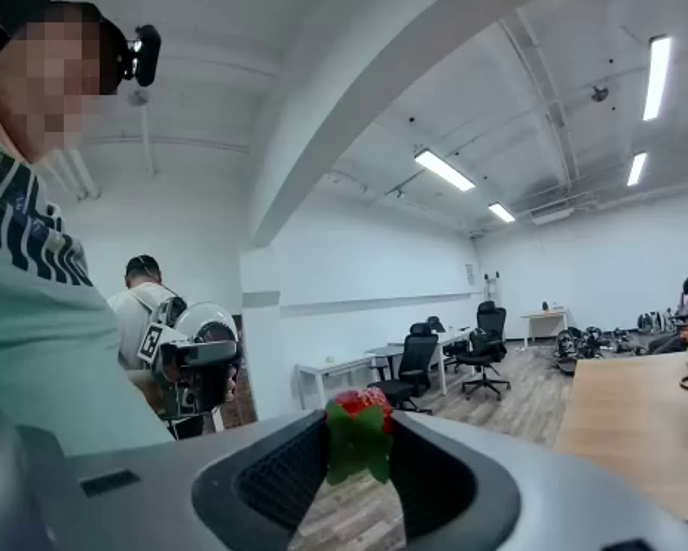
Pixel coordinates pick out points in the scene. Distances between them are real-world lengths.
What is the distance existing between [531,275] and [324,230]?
5.19 meters

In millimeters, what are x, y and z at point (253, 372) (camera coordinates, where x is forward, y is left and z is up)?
(2205, 992, -1017)

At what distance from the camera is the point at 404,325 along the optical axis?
3713 millimetres

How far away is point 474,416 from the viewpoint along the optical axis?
1851 mm

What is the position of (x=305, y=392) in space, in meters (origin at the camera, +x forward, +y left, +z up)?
(2.551, 0.499, -1.448)

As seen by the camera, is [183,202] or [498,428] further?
[183,202]

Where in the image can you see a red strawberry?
[360,425]

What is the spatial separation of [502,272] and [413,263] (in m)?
3.16

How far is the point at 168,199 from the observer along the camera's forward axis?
2.17m

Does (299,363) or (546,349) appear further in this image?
(546,349)

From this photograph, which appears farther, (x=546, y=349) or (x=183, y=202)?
(x=546, y=349)

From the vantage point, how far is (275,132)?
1612 mm

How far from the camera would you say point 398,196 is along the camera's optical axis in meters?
3.21

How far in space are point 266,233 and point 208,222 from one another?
0.83m

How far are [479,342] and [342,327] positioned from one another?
1.84 meters

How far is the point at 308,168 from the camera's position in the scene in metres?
1.35

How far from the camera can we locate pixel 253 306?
2.36 metres

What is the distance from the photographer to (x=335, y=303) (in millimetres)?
3059
